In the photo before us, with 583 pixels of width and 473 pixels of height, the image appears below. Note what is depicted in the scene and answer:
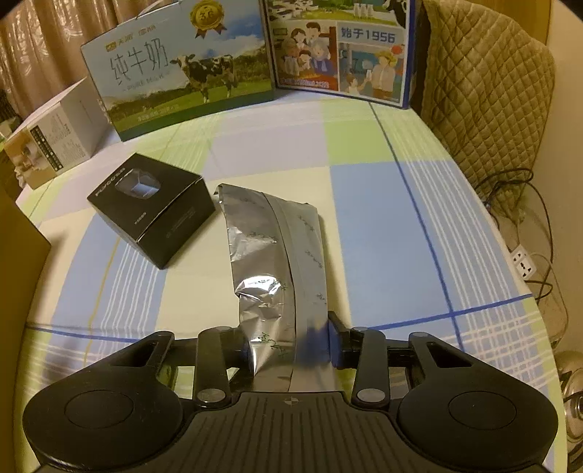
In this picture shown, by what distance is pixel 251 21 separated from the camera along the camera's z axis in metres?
0.27

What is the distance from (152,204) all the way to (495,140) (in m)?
0.67

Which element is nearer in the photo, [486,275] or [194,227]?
[486,275]

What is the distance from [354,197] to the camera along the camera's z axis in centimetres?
24.6

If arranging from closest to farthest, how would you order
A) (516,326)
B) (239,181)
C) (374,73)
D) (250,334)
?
(250,334) < (516,326) < (239,181) < (374,73)

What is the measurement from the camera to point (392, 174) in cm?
26.1

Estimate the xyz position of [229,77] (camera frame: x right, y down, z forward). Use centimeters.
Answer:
(-9.0, -26.1, 34.0)

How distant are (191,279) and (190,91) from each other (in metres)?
0.31

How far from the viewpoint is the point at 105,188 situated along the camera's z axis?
0.770 feet

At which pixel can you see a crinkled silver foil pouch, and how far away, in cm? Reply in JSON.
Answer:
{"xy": [276, 254], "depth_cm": 12.6}

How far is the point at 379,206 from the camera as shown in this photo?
23.7 centimetres

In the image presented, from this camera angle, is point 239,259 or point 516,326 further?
point 516,326

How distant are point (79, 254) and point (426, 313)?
1.152 feet

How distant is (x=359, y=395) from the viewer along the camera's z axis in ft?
0.19

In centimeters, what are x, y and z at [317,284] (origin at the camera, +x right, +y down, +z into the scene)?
(1.3, 1.6, 13.0)

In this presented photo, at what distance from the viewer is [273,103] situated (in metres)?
0.38

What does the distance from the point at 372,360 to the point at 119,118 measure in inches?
19.02

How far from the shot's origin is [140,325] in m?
0.19
